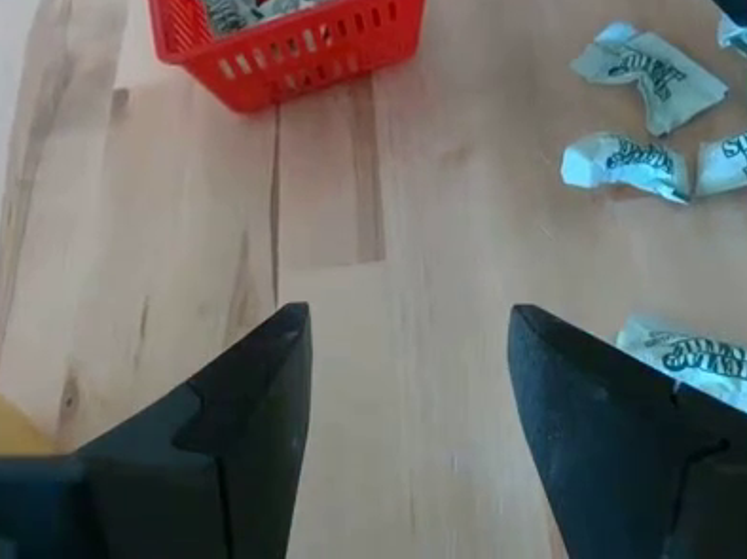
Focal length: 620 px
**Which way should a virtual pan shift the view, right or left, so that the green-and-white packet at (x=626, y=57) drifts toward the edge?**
Left.

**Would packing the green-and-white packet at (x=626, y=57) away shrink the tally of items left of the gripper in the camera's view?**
No.

